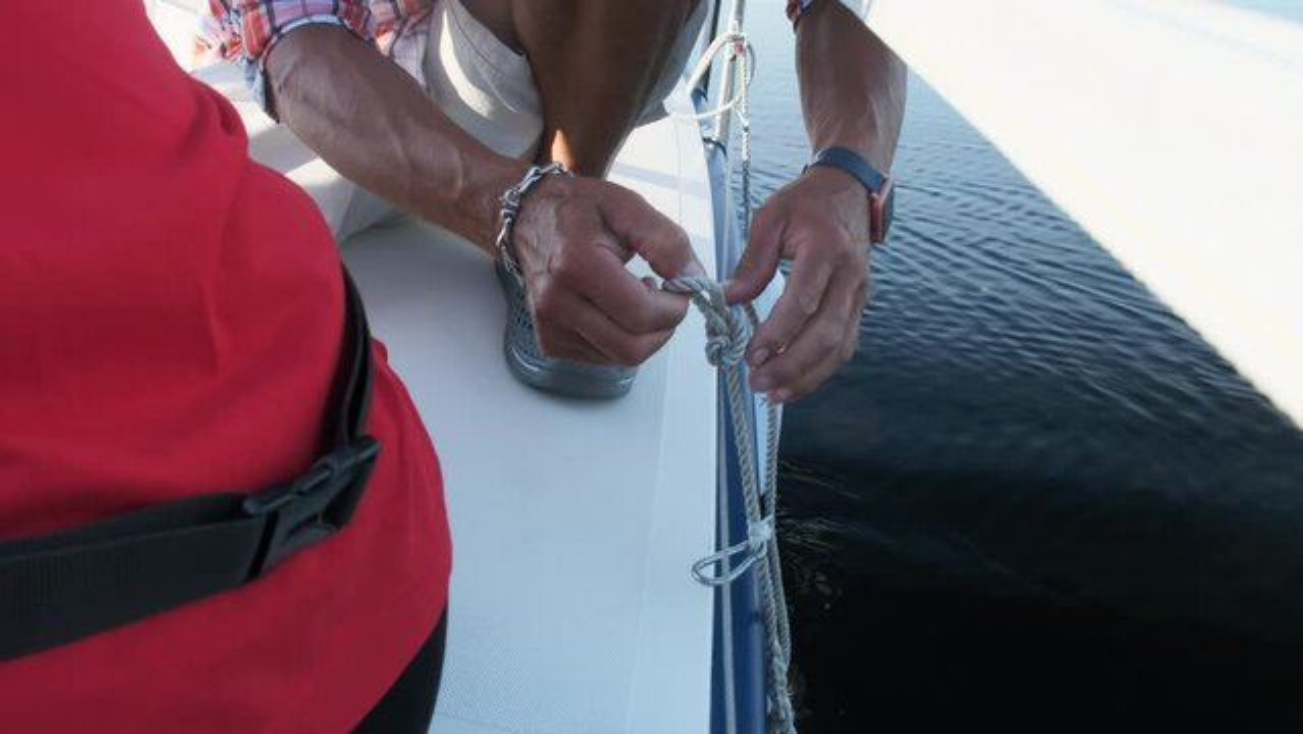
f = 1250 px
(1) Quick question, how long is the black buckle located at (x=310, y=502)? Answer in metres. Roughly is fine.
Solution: around 0.08 m
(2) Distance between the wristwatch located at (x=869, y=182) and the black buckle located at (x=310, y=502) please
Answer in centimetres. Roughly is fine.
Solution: around 55 cm
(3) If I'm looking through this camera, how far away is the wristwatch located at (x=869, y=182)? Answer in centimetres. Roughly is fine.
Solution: around 94 cm
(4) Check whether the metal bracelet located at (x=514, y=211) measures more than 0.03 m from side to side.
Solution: no
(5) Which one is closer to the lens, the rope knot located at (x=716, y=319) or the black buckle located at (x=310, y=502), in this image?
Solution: the black buckle
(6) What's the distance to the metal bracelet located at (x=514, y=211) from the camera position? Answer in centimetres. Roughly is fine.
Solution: around 77 cm
